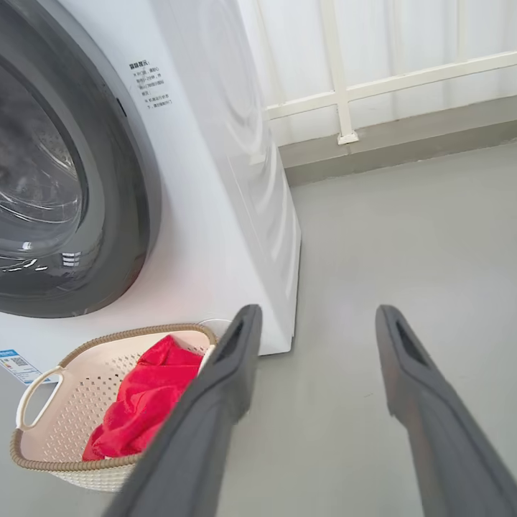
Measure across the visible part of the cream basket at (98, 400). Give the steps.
Real size ≈ 25.0 cm
Endpoints: (49, 472), (150, 327)
Apparent size = √((150 − 49)² + (472 − 327)²) = 177 px
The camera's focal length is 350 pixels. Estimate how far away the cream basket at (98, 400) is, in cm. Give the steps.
Depth = focal length × real size ÷ apparent size = 350 × 25.0 ÷ 177 = 49.4 cm
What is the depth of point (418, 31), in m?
1.136
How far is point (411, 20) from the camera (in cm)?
111.8
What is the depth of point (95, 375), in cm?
63.7
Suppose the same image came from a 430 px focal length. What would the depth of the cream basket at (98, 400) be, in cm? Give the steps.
Depth = focal length × real size ÷ apparent size = 430 × 25.0 ÷ 177 = 60.7 cm
